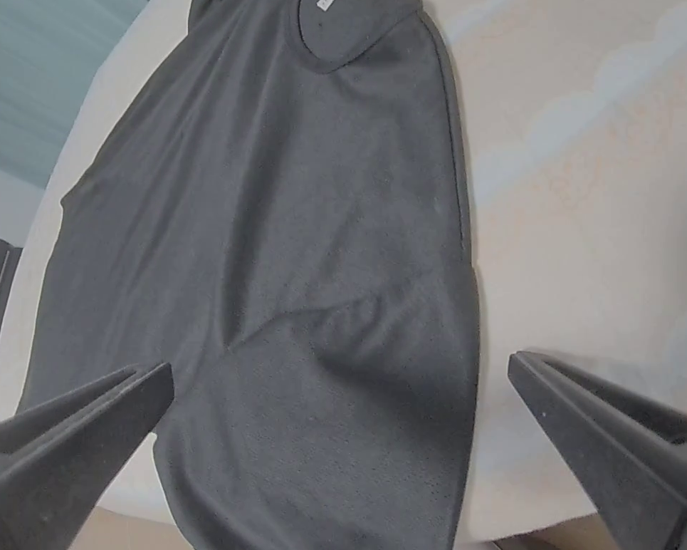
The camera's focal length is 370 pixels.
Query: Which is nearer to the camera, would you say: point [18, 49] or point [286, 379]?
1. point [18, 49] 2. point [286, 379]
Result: 2. point [286, 379]
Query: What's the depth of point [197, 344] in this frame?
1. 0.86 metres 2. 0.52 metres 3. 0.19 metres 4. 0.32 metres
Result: 3. 0.19 metres
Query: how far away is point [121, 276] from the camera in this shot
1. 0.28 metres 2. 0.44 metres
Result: 1. 0.28 metres
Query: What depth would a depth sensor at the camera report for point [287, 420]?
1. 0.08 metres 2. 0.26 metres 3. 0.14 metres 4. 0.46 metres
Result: 3. 0.14 metres
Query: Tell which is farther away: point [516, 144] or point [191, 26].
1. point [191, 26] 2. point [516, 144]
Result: 1. point [191, 26]
